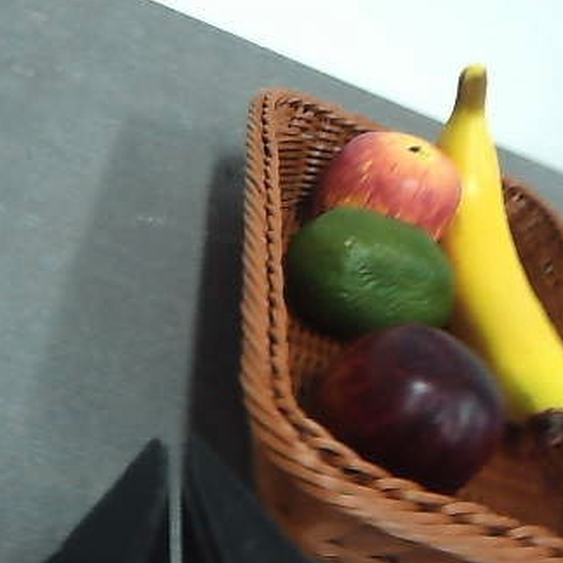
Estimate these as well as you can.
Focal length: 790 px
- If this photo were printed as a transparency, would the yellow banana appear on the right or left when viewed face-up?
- right
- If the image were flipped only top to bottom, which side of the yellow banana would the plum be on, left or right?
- left
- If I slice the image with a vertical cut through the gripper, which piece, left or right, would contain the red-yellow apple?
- right
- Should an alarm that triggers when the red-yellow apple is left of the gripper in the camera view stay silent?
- yes
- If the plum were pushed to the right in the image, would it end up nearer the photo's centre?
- no
